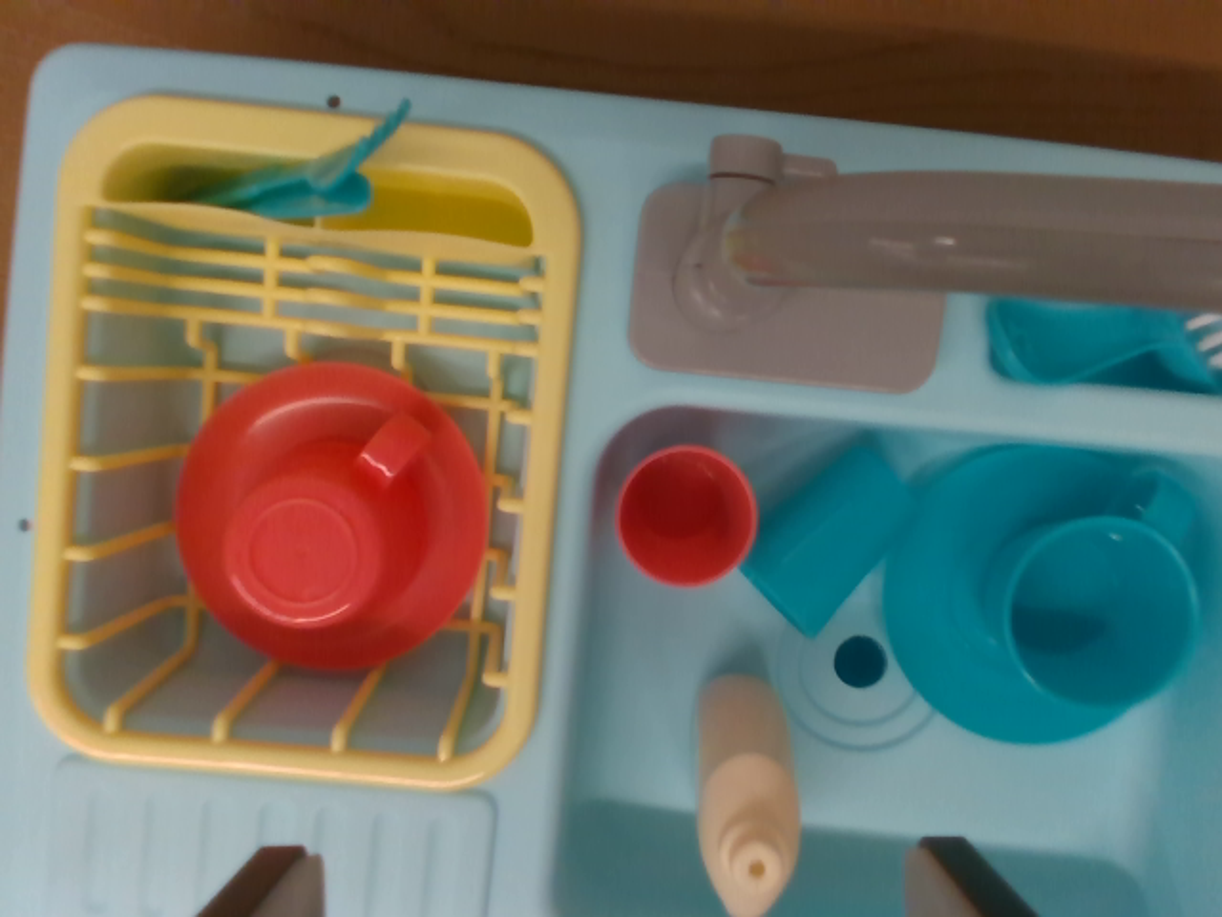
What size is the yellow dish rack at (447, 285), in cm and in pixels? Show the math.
Actual span ~ 18.4 cm
Edges: (270, 772), (328, 114)
Apparent span = sqrt((328 - 270)**2 + (772 - 114)**2) = 661 px
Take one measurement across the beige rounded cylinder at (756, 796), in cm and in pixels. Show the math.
Actual span ~ 2.6 cm
Edges: (701, 796), (797, 796)
Apparent span = 797 - 701 = 96 px
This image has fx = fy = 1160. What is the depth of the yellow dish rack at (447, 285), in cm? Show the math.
Depth = focal length * actual span / apparent span = 1160 * 18.4 / 661 = 32.3 cm
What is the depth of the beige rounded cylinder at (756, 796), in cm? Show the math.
Depth = focal length * actual span / apparent span = 1160 * 2.6 / 96 = 31.4 cm
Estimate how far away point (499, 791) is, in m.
0.339
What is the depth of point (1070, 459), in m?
0.382
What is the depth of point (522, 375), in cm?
37.6
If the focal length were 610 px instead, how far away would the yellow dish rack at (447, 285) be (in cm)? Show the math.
Depth = focal length * actual span / apparent span = 610 * 18.4 / 661 = 17.0 cm
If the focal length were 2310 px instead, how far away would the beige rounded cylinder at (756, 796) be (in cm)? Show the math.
Depth = focal length * actual span / apparent span = 2310 * 2.6 / 96 = 62.6 cm
